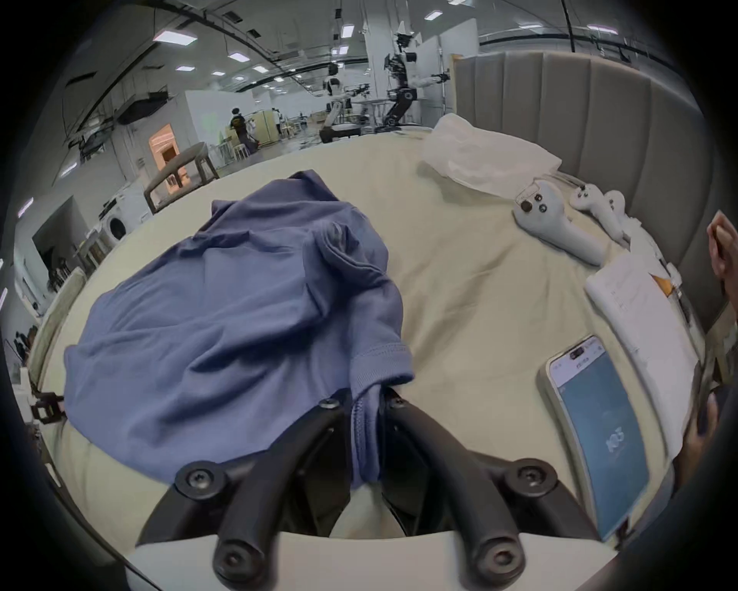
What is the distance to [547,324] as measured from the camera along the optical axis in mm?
129

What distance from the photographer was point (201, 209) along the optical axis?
42.6 centimetres

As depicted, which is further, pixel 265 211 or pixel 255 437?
pixel 265 211

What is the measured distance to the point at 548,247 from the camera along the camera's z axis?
0.184 metres

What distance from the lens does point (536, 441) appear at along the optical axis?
0.269 ft

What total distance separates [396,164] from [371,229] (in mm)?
274

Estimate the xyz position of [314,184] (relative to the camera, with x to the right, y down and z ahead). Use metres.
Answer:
(-0.070, -0.143, 0.252)

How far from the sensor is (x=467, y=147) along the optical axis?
0.867 ft

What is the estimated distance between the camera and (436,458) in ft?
0.177

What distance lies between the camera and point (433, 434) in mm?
61

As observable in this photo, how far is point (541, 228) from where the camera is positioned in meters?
0.191

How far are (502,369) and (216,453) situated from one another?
0.593ft

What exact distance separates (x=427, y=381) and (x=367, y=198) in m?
0.250

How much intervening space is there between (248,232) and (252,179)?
0.425 m

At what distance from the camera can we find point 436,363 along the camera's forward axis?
12.6 cm

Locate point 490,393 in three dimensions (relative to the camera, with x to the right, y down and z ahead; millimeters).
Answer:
(71, 57, 108)

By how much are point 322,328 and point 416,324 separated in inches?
2.48

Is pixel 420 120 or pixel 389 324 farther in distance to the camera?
pixel 420 120

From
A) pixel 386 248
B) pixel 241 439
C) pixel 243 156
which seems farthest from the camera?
pixel 243 156

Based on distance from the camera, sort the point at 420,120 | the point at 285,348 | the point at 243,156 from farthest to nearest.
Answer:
the point at 243,156 > the point at 420,120 > the point at 285,348

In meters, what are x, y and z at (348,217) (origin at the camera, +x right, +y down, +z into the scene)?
(-0.021, -0.077, 0.206)

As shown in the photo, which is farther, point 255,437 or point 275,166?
point 275,166

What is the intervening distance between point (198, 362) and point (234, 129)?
7798 mm
